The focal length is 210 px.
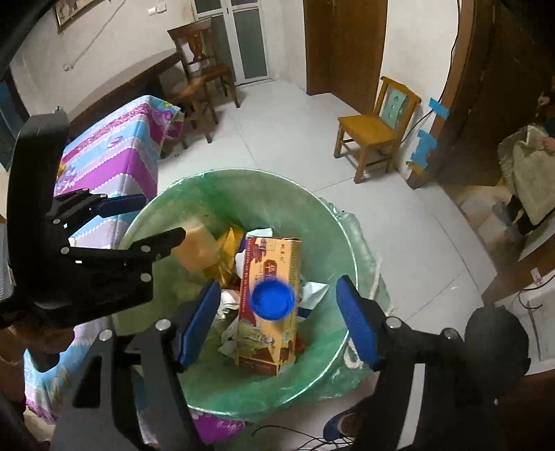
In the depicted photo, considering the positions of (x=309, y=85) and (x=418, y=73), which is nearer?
(x=418, y=73)

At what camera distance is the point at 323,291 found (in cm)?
22.1

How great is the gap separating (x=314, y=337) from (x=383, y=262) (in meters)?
0.760

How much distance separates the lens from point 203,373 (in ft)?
0.541

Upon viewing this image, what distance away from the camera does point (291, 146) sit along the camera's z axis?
126.1 cm

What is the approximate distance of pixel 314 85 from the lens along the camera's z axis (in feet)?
5.174

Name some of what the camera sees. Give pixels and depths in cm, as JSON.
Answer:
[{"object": "blue bottle cap", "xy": [273, 299], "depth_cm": 17.5}, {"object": "green-lined trash bin", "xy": [333, 222], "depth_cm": 17.8}]

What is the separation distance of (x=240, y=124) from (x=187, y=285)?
4.943 feet

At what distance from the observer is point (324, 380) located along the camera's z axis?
119 mm

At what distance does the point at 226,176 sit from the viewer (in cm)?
22.0

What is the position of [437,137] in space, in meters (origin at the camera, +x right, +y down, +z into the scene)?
(0.723, -0.426, 0.706)

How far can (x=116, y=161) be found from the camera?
26.6 centimetres

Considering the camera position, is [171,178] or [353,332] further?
[171,178]

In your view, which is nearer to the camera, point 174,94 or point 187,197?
point 187,197

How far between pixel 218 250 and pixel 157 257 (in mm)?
101

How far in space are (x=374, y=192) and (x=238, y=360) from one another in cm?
104.7

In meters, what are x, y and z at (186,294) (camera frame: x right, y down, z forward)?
(-0.114, 0.079, 0.236)

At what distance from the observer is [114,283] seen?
0.294ft
